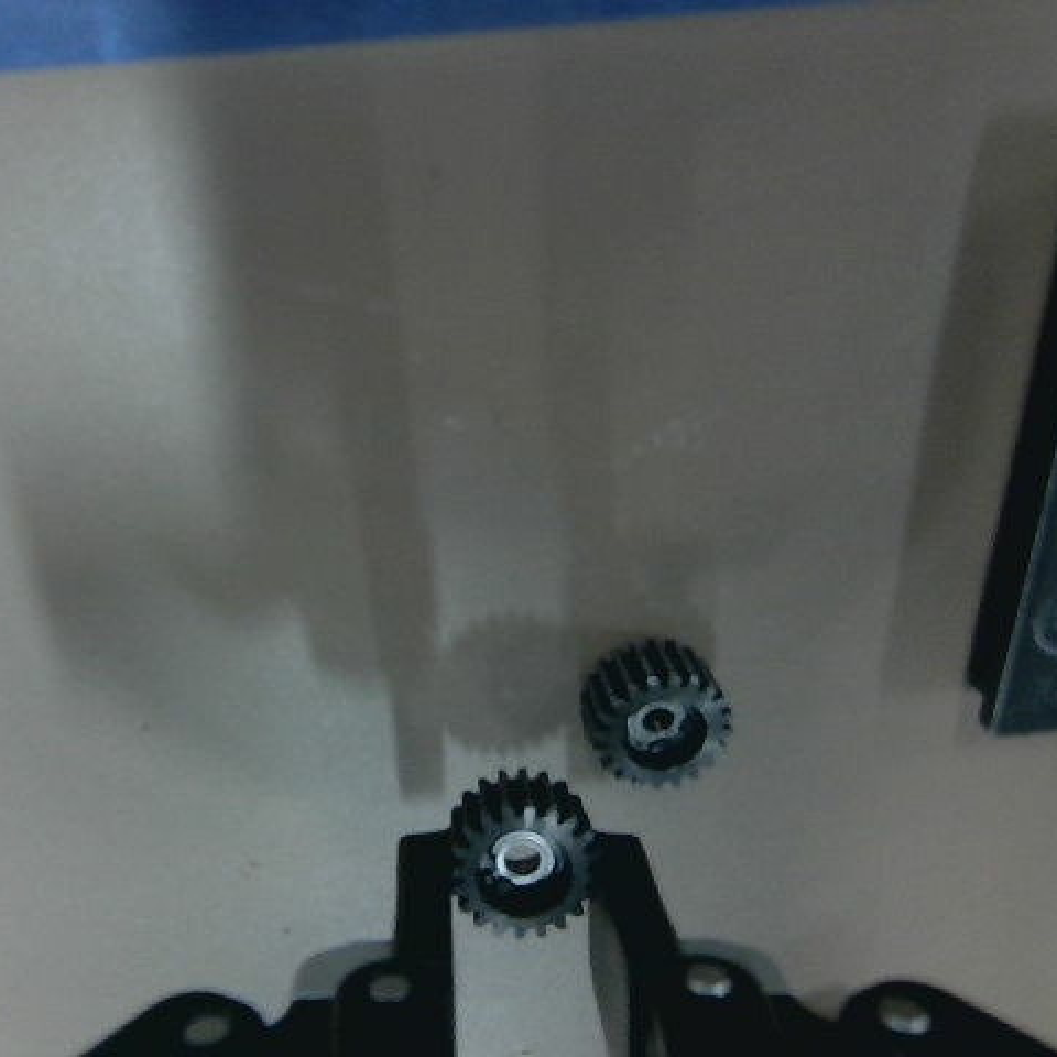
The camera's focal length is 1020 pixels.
### What's the grasp width for the small black bearing gear at (525, 837)? Give it in metres. Round it. Reply in plain English.
Close to 0.02 meters.

### How far from the camera would you say the small black bearing gear at (525, 837) is? Give it in metres. Round it. Reply in plain English.
Somewhere near 0.15 meters.

